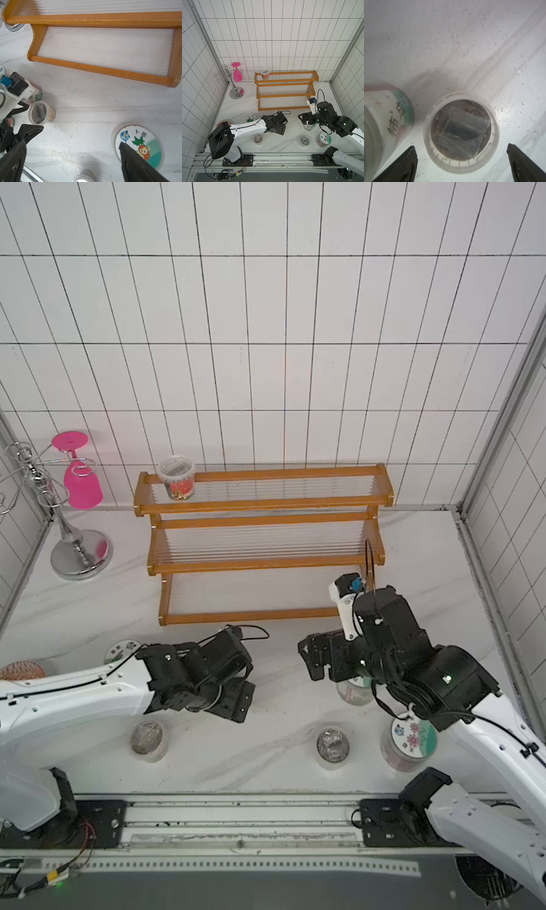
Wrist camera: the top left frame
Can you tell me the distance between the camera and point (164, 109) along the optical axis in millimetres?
304

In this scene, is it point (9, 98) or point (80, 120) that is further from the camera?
point (80, 120)

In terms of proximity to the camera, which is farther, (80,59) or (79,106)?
(80,59)

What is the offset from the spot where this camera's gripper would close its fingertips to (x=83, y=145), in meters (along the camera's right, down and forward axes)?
(-0.006, 0.097, 0.206)

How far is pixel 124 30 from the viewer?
1.269 feet

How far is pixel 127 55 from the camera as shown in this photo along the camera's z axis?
1.174 feet

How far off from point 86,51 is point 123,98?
0.673 feet

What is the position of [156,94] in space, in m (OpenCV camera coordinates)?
(0.175, 0.009, 0.316)

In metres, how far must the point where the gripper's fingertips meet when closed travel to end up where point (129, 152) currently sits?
0.05

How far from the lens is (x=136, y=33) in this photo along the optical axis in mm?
376

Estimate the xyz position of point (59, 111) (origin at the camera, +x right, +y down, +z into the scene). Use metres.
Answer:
(-0.109, 0.066, 0.335)

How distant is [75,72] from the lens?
369 millimetres

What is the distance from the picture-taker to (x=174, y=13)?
7.78 inches

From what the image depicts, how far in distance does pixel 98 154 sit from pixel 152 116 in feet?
0.57

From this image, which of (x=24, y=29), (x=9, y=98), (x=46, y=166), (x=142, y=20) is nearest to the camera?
(x=9, y=98)

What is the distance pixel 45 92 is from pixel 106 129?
244mm

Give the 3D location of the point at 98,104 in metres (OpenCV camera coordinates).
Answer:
(0.019, 0.038, 0.327)

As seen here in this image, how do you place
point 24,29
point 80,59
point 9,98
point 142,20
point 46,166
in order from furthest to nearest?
point 24,29, point 80,59, point 46,166, point 142,20, point 9,98

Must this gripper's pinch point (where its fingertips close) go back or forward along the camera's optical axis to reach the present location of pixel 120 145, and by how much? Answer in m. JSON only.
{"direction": "forward", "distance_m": 0.119}

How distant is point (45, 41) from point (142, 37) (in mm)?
377

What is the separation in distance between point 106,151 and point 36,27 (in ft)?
1.60

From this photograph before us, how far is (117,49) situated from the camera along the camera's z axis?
1.210 feet

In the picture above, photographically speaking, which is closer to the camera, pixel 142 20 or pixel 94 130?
pixel 142 20

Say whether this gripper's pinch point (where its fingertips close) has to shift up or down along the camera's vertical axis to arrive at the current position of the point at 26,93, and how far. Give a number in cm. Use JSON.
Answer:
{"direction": "up", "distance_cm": 4.4}

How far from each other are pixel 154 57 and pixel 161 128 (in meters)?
0.19

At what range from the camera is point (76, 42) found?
40.1 centimetres

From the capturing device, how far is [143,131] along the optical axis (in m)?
0.22
